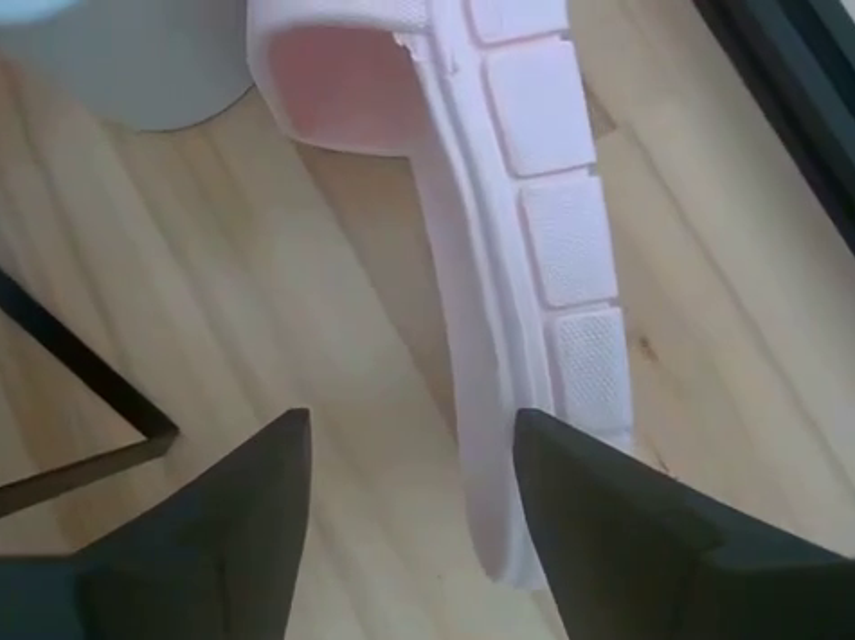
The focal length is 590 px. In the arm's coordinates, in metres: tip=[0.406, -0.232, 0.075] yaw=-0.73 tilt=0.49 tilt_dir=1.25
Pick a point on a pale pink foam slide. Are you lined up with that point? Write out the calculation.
Pale pink foam slide: pixel (436, 81)
Going straight down, the gripper lands at: (452, 407)
Offset right in the picture ≈ 0.004 m
Offset up in the picture ≈ 0.064 m
Picture right, in the arm's axes = (cos(yaw), sin(yaw)) = (cos(-0.73), sin(-0.73)) = (0.745, -0.667)
Picture up, in the arm's axes = (-sin(yaw), cos(yaw)) = (0.667, 0.745)
Move = offset right × picture right + offset up × picture up = 0.004 × (0.745, -0.667) + 0.064 × (0.667, 0.745) = (0.046, 0.045) m
New position = tip + move = (0.406, -0.232) + (0.046, 0.045) = (0.452, -0.187) m
Distance to move = √(0.046² + 0.045²) = 0.064 m
Lined up (within 0.02 m)? 0.064 ≥ 0.02, so no
